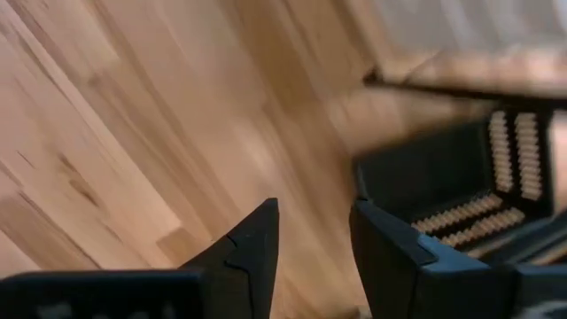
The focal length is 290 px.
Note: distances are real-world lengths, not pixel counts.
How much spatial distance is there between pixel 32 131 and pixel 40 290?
10.57 inches

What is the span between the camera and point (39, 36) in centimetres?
21.5

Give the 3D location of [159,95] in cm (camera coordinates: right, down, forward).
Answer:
(-10.7, -5.3, 23.5)

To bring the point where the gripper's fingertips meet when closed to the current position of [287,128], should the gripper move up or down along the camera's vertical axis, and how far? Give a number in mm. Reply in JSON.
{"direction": "up", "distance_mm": 46}

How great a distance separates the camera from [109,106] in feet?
0.765

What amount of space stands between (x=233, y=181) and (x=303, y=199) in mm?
68

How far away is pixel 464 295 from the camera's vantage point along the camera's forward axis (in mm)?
47

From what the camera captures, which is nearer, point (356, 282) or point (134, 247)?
point (134, 247)

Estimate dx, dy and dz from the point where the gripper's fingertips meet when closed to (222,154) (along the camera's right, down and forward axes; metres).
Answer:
(-0.069, -0.024, 0.144)

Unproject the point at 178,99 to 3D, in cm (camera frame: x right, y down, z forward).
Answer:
(-9.2, -5.0, 23.8)

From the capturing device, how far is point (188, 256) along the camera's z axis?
0.275 meters

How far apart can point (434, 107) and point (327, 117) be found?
3.96 inches

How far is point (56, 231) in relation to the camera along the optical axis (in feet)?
0.834

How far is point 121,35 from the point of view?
0.725 feet

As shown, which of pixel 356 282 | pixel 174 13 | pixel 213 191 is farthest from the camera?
pixel 356 282

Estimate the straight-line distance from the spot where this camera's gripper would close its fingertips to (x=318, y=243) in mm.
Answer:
190

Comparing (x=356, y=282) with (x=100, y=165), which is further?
(x=356, y=282)

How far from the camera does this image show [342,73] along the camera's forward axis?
9.71 inches

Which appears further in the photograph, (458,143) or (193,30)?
(458,143)

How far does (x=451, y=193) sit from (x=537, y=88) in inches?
4.98

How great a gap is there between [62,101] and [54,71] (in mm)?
23

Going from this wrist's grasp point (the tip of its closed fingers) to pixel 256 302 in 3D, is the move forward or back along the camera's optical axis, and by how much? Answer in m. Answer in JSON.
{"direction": "back", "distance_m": 0.043}

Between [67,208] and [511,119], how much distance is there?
0.391m

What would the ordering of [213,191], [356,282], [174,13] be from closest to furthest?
[174,13], [213,191], [356,282]

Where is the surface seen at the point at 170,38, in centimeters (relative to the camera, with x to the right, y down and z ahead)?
(-9.4, -9.6, 22.5)

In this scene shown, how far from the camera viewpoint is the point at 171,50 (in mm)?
228

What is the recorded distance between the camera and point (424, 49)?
249mm
